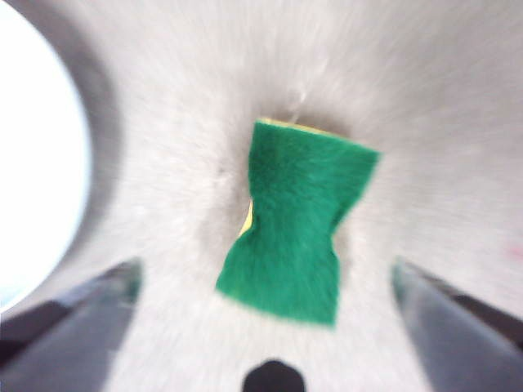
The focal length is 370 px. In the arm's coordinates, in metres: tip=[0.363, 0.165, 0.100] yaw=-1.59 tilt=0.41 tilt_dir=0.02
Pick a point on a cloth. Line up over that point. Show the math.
Cloth: pixel (298, 219)
Where the gripper would land: (268, 248)
Error right in the image ≈ 0.015 m
Error up in the image ≈ 0.015 m
Image right, in the arm's axes = (cos(yaw), sin(yaw)) = (cos(-1.59), sin(-1.59)) = (-0.019, -1.000)
Image up, in the arm's axes = (-sin(yaw), cos(yaw)) = (1.000, -0.019)
Move = error right * image right + error up * image up = 0.015 * (-0.019, -1.000) + 0.015 * (1.000, -0.019) = (0.015, -0.015) m
Target = tip + move = (0.363, 0.165) + (0.015, -0.015) = (0.378, 0.150) m
Length of the move = sqrt(0.015^2 + (-0.015)^2) = 0.021 m
Already lined up (within 0.02 m)? 0.021 >= 0.02, so no
